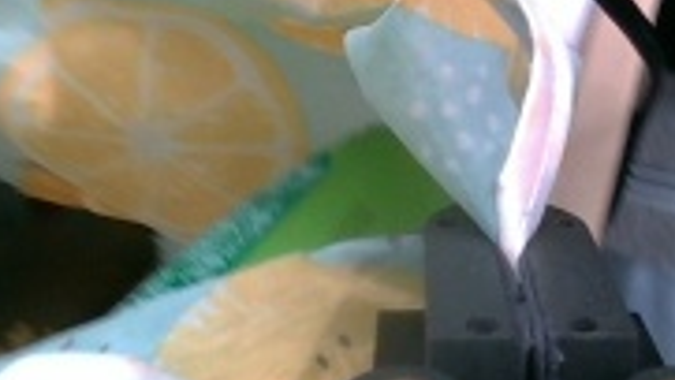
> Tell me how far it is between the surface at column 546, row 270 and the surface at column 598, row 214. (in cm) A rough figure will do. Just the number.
27
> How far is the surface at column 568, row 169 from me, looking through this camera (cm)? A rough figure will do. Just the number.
36
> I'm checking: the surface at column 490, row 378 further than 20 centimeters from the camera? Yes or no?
No
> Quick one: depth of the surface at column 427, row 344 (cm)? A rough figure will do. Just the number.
8
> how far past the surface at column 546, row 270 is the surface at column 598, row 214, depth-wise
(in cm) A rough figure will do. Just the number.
25
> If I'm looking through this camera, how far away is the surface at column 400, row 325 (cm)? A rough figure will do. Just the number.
9
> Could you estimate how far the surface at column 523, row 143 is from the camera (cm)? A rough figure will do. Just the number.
10
